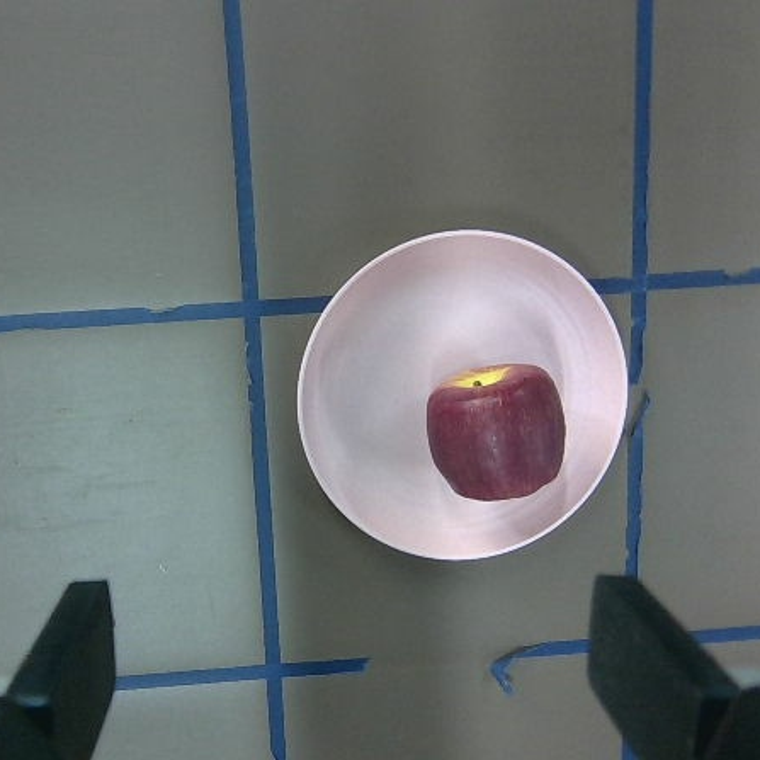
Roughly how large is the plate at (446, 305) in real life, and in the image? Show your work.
Actual size ≈ 19.6 cm
Opposite edges: (462, 230), (462, 558)
Apparent size = 558 - 230 = 328 px
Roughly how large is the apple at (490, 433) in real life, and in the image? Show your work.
Actual size ≈ 7.3 cm
Opposite edges: (428, 442), (563, 423)
Apparent size = √((563 - 428)² + (442 - 423)²) = 136 px
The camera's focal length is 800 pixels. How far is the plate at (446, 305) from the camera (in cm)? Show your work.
Distance = focal length × actual size / apparent size = 800 × 19.6 / 328 = 47.8 cm
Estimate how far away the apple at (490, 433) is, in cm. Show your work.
Distance = focal length × actual size / apparent size = 800 × 7.3 / 136 = 42.9 cm
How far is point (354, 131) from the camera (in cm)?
46.5
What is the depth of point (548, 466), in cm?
42.6
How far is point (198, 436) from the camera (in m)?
0.492
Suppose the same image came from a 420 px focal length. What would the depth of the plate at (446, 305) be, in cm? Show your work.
Distance = focal length × actual size / apparent size = 420 × 19.6 / 328 = 25.1 cm
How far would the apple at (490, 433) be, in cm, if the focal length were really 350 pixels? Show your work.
Distance = focal length × actual size / apparent size = 350 × 7.3 / 136 = 18.8 cm
